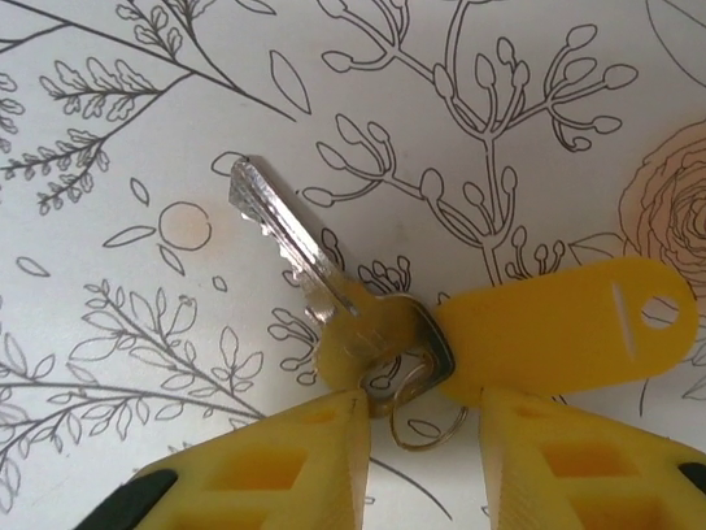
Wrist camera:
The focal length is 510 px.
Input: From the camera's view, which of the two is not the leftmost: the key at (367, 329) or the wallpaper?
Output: the wallpaper
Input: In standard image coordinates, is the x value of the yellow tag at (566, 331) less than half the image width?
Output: no
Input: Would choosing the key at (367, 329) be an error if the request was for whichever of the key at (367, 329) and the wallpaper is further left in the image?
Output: no
